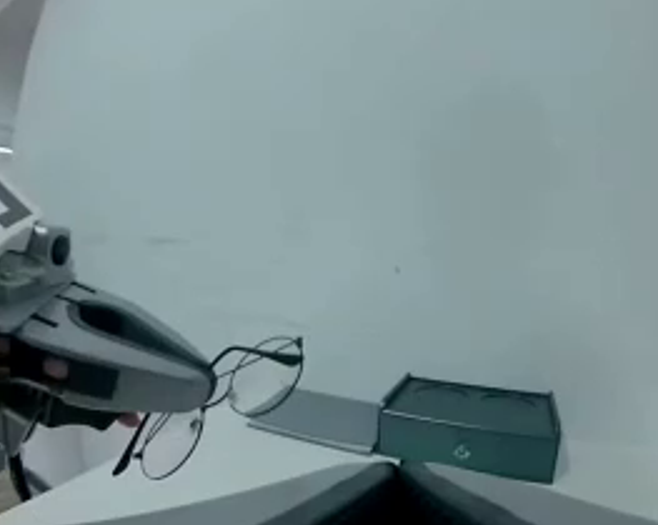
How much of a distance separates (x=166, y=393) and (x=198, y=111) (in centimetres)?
89.1

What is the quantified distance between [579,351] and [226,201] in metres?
0.787

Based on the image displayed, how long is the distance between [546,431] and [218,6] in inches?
47.02

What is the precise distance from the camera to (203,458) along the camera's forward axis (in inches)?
21.24

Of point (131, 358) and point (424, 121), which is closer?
point (131, 358)

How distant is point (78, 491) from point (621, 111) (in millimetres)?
1012

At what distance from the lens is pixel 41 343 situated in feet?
0.533

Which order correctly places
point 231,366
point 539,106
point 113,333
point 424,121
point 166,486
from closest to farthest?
point 113,333
point 166,486
point 539,106
point 424,121
point 231,366

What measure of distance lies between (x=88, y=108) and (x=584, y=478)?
1.630 meters

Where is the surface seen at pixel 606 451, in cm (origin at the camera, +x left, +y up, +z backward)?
(-45.0, -31.8, -48.2)

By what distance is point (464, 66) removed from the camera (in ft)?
2.058

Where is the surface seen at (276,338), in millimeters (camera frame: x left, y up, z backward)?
(114, -163, -808)

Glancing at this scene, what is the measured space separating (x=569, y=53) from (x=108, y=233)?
124.1 centimetres

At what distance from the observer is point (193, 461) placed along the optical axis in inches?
21.05

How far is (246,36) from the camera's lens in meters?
0.857

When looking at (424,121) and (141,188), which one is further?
(141,188)

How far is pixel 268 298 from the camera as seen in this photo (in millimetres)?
814

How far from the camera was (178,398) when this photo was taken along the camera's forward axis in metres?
0.191

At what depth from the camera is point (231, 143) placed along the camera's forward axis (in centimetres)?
86.5

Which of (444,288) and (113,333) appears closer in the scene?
(113,333)

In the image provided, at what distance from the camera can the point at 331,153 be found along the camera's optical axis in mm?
746

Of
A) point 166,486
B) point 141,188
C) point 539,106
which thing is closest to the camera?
point 166,486

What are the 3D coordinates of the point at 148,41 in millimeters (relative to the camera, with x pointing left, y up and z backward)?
(563, 665, -1035)
